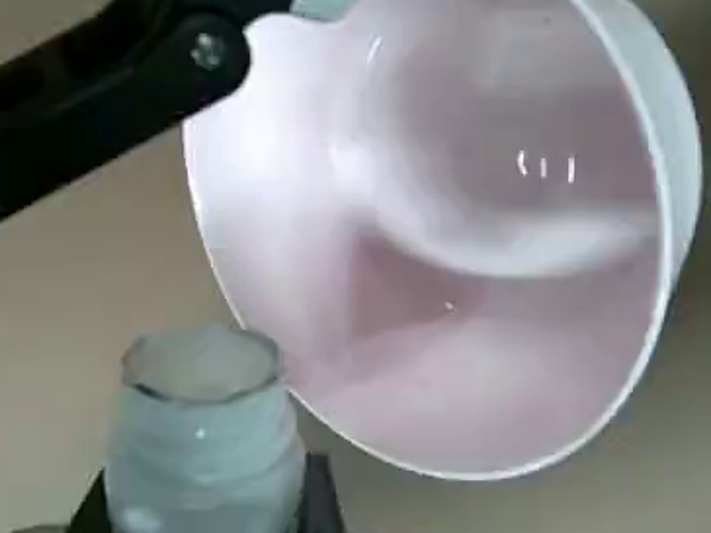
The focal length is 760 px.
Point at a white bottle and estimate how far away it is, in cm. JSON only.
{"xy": [208, 451], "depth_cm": 11.2}
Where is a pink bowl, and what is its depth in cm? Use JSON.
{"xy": [428, 182], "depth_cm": 21.2}
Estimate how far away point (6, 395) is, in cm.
45.8
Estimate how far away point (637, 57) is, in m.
0.12
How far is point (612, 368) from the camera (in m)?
0.16
